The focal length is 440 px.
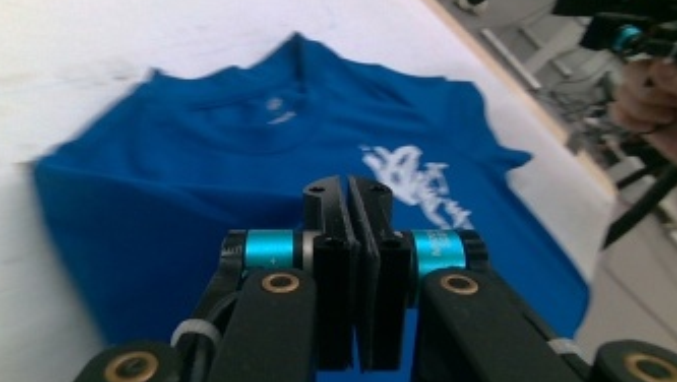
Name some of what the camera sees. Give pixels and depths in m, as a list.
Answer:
- blue shirt (210, 171): 0.224 m

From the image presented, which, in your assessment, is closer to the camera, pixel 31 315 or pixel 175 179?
pixel 31 315

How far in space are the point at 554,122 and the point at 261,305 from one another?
571mm

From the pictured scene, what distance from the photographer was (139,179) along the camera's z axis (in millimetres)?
194

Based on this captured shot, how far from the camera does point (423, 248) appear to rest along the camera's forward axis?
0.09 m

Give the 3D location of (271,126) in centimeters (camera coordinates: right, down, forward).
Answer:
(-4.1, -3.9, 26.7)

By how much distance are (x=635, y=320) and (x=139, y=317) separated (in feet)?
6.70

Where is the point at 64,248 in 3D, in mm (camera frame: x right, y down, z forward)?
(-105, 22, 159)

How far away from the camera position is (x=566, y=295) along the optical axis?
342mm

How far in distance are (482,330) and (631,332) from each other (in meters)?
1.99

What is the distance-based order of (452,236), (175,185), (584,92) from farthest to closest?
(584,92)
(175,185)
(452,236)

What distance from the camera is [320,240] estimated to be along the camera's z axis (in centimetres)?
8.8

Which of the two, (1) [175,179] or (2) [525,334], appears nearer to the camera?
(2) [525,334]

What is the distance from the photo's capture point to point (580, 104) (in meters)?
2.76

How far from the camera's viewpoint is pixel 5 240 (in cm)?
15.7

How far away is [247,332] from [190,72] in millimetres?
236

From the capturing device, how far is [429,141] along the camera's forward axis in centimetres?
36.0

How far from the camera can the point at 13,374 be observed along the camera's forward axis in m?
0.14
